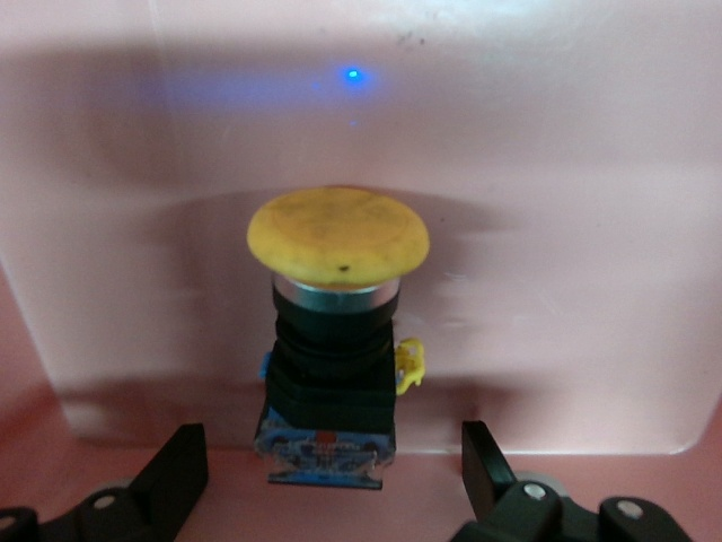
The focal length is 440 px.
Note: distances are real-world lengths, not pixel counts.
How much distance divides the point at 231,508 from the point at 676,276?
15.1 centimetres

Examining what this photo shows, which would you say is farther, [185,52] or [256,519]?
[256,519]

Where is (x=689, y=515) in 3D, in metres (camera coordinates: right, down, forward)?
(0.103, 0.077, 0.137)

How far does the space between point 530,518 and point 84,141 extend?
13.8 centimetres

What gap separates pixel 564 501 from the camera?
4.05 inches

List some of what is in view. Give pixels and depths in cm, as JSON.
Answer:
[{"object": "button", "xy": [337, 338], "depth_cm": 9.8}]

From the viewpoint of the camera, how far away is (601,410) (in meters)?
0.143

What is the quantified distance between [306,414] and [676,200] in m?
0.109

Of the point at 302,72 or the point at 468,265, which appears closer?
the point at 302,72

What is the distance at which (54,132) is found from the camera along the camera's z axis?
0.107 meters

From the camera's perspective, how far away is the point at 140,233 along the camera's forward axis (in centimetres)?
11.8

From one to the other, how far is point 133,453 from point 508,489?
0.128 meters

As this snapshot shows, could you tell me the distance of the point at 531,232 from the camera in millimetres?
116

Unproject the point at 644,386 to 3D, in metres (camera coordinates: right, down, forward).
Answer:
(0.090, 0.036, 0.138)

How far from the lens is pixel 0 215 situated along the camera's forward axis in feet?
0.383

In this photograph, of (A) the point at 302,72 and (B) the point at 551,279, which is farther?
(B) the point at 551,279

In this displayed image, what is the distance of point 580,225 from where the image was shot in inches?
4.51

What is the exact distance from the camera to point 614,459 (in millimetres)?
152
